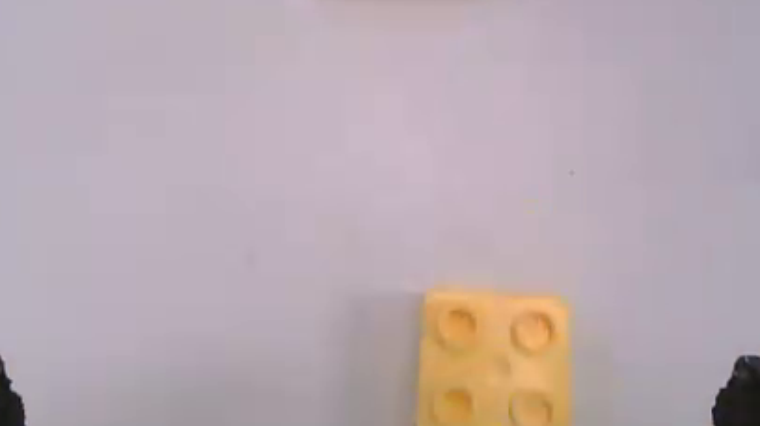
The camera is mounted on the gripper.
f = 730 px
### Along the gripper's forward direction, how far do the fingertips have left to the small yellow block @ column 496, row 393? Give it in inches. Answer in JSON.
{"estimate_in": 1.7}

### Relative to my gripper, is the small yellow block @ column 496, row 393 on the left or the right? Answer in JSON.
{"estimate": "right"}

